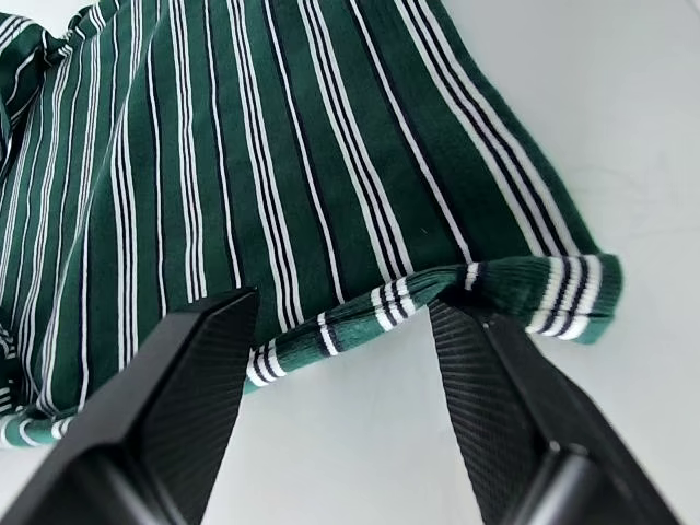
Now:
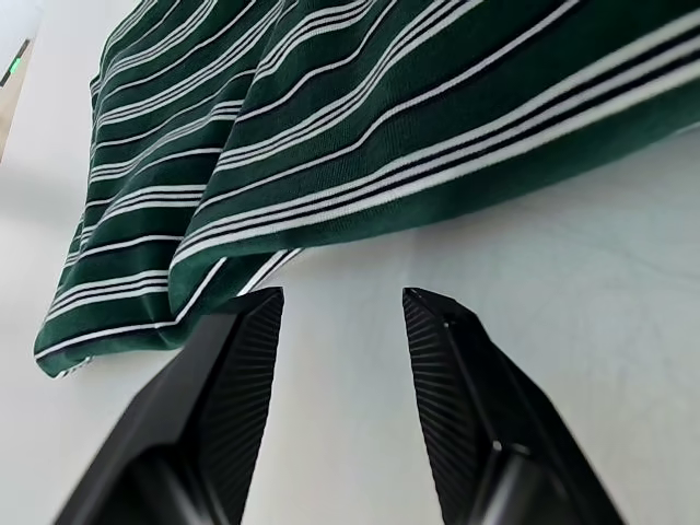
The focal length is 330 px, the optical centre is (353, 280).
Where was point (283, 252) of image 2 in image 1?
moved
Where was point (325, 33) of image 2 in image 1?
moved
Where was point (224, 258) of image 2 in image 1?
moved
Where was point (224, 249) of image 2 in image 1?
moved
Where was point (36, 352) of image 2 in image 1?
out of view
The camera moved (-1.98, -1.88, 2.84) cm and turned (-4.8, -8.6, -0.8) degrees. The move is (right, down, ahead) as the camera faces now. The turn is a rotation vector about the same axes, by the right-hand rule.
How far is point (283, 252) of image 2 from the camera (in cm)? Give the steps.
Same point in image 1: it moved, so can't triangulate
Depth: about 12.8 cm
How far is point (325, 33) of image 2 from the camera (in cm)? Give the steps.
Same point in image 1: it moved, so can't triangulate
Depth: about 13.9 cm
